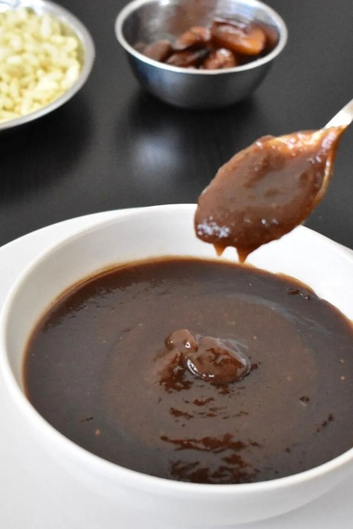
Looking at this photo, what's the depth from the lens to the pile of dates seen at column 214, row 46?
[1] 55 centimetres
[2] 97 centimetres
[1]
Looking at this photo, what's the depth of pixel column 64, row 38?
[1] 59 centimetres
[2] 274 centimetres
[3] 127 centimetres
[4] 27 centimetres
[1]
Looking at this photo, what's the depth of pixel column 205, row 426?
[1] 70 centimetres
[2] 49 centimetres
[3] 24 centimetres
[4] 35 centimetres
[4]
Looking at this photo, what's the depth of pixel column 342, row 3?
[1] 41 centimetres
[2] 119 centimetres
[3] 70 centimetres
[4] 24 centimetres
[3]
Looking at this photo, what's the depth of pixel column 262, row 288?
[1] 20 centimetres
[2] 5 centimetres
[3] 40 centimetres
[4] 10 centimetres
[3]
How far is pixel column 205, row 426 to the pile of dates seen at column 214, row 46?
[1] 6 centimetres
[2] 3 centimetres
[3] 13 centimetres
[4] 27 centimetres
[4]
